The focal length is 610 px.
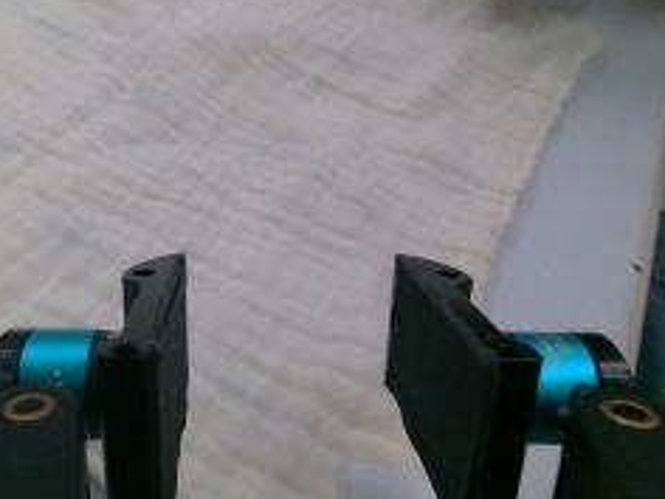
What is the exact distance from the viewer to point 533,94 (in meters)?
0.27

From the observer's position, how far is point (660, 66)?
1.029 feet

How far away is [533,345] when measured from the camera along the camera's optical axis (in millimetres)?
85

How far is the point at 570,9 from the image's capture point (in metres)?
0.34

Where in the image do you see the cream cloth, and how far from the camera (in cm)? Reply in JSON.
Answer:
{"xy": [100, 108], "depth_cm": 19.9}

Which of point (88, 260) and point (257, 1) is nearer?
point (88, 260)

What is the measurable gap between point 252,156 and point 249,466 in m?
0.10

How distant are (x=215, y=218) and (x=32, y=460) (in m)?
0.13

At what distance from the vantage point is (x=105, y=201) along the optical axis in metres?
0.17

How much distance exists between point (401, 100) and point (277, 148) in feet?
0.20

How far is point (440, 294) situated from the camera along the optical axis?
94mm

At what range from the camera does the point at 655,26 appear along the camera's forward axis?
1.125ft

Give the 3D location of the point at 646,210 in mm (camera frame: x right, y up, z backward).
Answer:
(109, 13, -236)

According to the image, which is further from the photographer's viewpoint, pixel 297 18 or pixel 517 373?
pixel 297 18

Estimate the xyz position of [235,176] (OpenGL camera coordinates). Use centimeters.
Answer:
(-3.1, 2.3, -19.4)

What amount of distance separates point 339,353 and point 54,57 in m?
0.15

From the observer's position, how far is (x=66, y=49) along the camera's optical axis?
0.22 m
